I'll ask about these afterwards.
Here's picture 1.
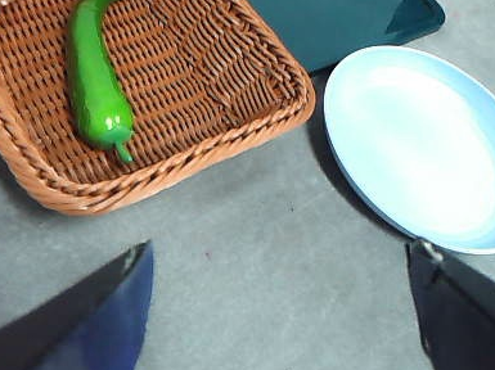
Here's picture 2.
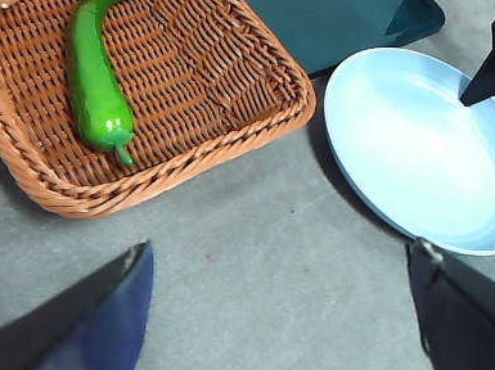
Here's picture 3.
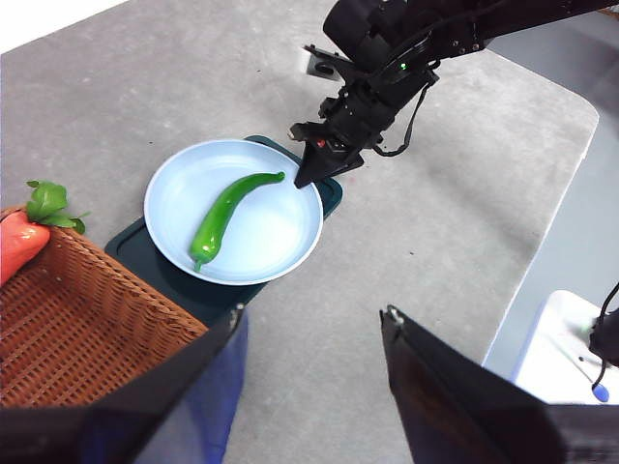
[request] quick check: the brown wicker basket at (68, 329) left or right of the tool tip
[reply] left
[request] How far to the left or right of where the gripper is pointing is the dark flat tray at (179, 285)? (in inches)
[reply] 5.9 inches left
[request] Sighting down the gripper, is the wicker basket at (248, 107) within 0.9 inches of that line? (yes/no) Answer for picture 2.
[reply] no
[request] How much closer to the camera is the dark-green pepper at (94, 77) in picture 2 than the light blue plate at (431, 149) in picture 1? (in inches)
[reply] 5.4 inches
